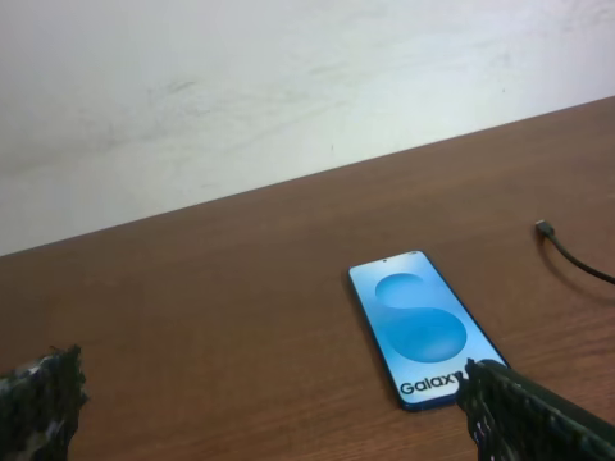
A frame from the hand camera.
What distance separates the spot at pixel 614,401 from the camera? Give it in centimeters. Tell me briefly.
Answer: The range from the camera to the spot at pixel 614,401 is 25.6cm.
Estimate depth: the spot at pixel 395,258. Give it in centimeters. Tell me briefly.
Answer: The camera is separated from the spot at pixel 395,258 by 40.2cm.
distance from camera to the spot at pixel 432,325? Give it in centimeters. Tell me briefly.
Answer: The camera is separated from the spot at pixel 432,325 by 32.2cm.
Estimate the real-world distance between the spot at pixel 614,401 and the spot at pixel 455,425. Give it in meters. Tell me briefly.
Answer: Going straight from the spot at pixel 614,401 to the spot at pixel 455,425 covers 0.093m.
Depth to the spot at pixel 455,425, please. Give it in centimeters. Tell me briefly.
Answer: The estimated depth of the spot at pixel 455,425 from the camera is 26.0cm.
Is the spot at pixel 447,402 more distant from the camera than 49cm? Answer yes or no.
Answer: No
